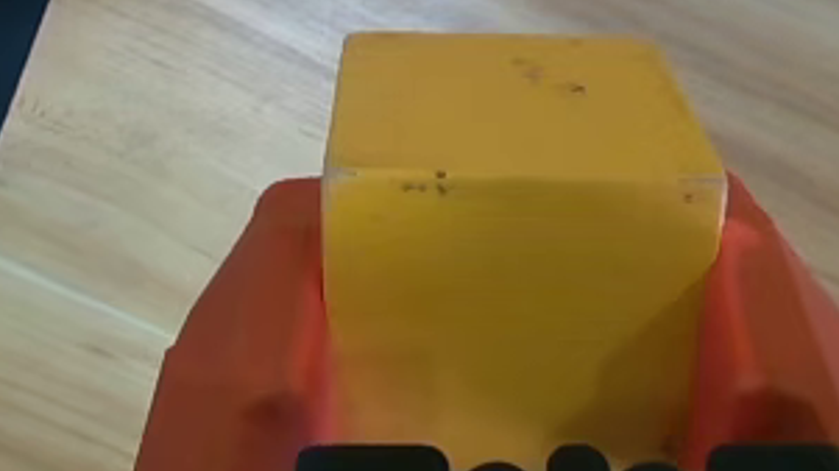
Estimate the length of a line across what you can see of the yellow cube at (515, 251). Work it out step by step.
Physical size ~ 4.2 cm
Opposite edges: (323, 249), (713, 255)
Size in pixels = sqrt((713 - 323)**2 + (255 - 249)**2) = 390 px
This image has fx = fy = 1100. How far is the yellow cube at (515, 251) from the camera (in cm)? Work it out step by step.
Distance = focal length * physical size / size in pixels = 1100 * 4.2 / 390 = 11.8 cm
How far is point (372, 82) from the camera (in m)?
0.13
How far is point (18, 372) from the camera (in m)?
0.32
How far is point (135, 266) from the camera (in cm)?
30.3
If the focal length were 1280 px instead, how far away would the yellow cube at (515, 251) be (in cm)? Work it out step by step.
Distance = focal length * physical size / size in pixels = 1280 * 4.2 / 390 = 13.8 cm
